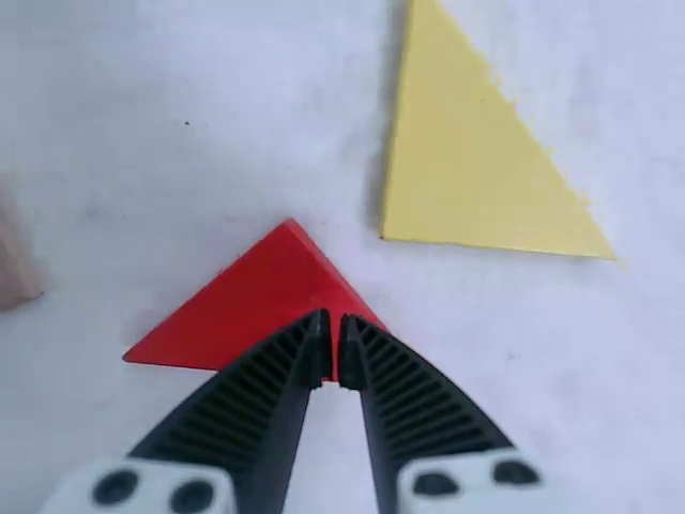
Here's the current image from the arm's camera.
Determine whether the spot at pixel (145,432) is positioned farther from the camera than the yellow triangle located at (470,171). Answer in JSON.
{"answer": true}
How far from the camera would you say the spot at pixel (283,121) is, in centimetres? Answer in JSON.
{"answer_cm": 13.8}
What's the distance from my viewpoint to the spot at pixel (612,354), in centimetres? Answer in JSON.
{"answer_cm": 15.7}
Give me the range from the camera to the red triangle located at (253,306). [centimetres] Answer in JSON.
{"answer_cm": 14.4}
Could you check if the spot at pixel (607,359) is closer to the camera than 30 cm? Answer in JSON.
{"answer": true}
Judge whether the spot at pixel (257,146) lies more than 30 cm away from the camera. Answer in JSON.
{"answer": false}
